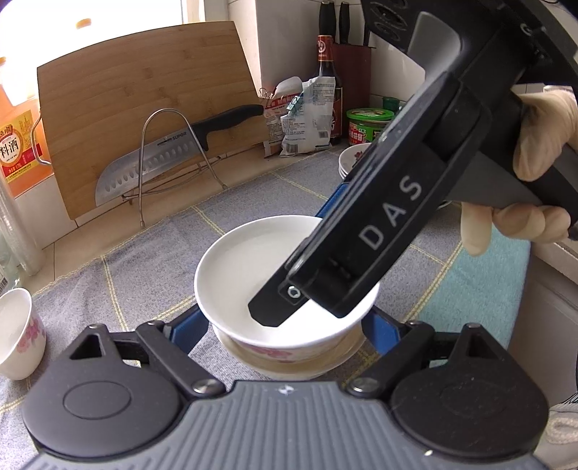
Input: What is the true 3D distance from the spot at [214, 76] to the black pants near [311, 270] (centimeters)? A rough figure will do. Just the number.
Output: No black pants visible.
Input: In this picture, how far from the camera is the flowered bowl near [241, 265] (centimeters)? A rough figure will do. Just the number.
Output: 18
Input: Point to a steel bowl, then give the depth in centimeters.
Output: Not in the image.
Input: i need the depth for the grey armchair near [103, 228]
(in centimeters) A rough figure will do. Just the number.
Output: No grey armchair in this image.
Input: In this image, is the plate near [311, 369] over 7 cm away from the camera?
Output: Yes.
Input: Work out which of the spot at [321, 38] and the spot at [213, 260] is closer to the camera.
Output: spot at [213, 260]
